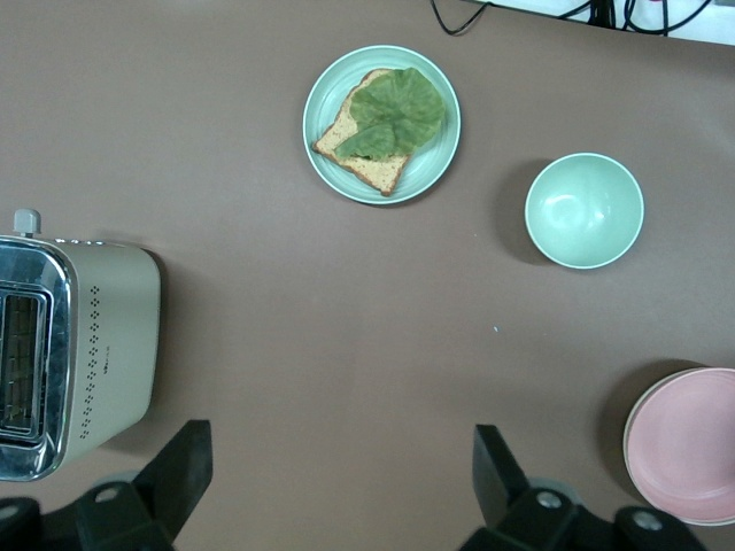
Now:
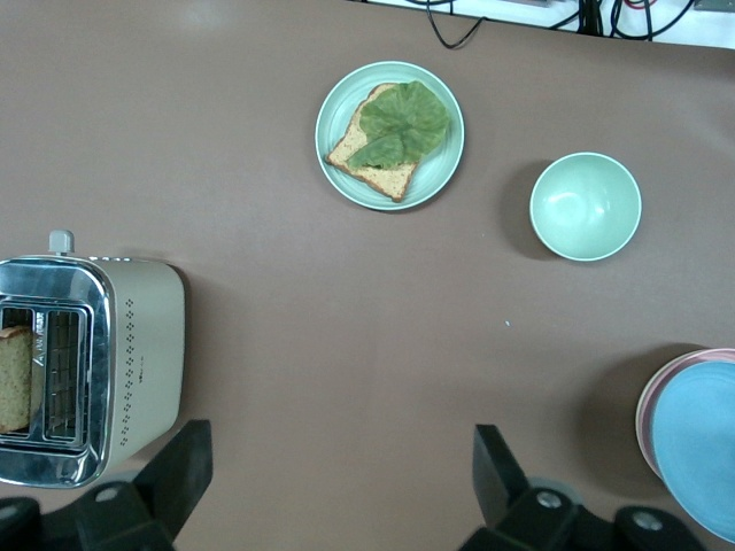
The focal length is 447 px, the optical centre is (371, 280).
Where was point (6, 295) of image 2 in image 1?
out of view
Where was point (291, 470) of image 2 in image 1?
[263, 468]
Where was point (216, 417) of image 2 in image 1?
[189, 410]
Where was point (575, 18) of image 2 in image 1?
[587, 8]
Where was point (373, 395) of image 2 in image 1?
[352, 396]
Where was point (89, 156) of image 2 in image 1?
[66, 132]
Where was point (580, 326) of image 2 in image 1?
[571, 336]
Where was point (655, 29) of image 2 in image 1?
[671, 23]
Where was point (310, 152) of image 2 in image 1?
[297, 138]
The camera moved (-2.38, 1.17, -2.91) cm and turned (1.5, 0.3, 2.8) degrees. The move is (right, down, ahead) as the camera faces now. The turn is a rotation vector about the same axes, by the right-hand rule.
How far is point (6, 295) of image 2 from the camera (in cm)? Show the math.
In image 1: out of view, so can't triangulate
Estimated depth: about 47.2 cm
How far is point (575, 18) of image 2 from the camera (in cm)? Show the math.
In image 1: (587, 8)
Lens distortion: small
With the camera's turn undone = (587, 8) rotated by (-1.5, -0.3, -2.8) degrees = (568, 15)
Shift in x = 568 - 575 = -7 px, too small to triangulate
Estimated depth: about 59.8 cm
